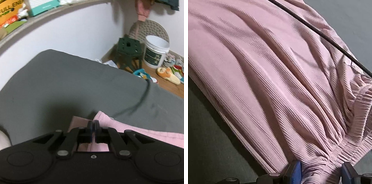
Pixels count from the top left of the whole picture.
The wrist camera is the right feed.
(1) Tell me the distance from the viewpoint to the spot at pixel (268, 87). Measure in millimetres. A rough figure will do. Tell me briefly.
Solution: 183 mm or so.
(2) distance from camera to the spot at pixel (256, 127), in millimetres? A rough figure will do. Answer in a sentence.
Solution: The camera is 170 mm from the spot at pixel (256, 127).
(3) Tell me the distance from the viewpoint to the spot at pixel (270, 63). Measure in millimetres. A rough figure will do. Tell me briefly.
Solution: Around 216 mm.
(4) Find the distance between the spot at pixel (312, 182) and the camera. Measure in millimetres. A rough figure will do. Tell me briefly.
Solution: Somewhere near 137 mm.
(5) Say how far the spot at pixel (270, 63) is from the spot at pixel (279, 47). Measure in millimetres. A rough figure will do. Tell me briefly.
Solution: Just about 27 mm.
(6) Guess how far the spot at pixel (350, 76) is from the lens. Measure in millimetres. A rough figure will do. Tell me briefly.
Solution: Depth: 229 mm.
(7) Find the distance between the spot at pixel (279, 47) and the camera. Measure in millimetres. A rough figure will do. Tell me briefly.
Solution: Around 230 mm.
